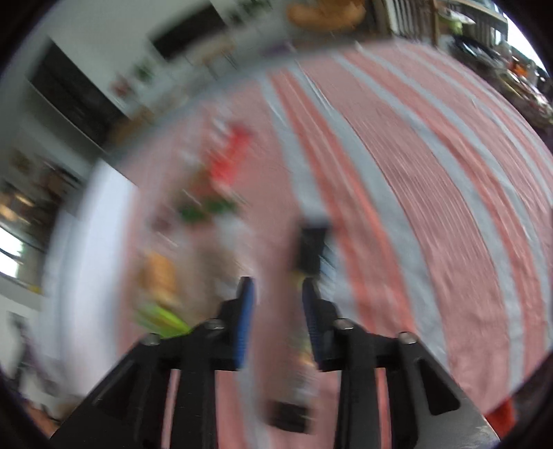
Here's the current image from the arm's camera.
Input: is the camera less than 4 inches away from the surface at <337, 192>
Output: No.
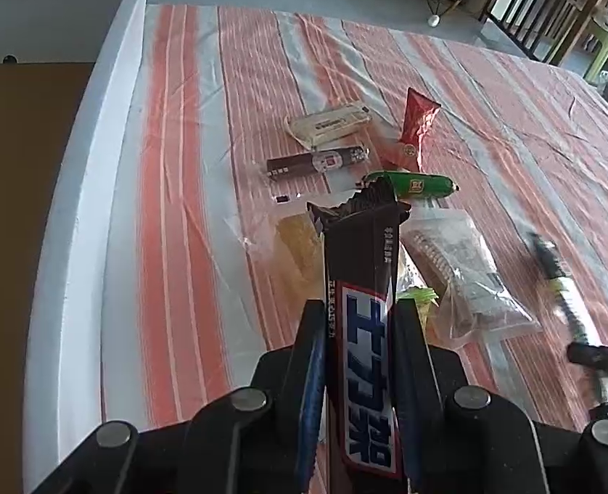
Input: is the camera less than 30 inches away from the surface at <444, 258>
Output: Yes.
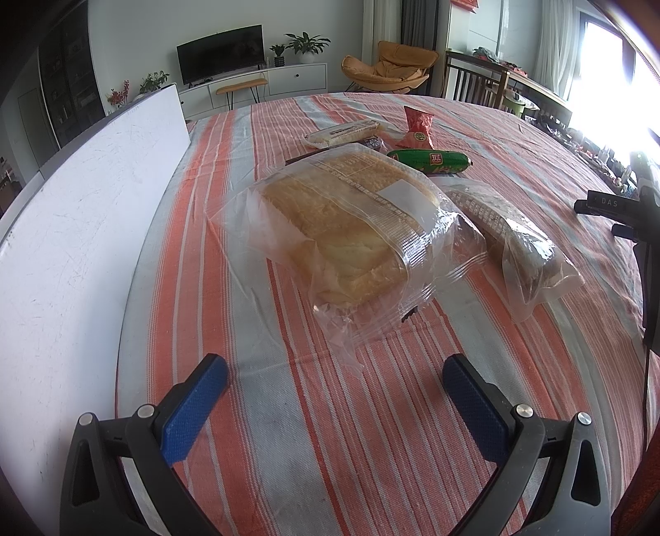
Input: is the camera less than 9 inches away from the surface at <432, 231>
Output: Yes.
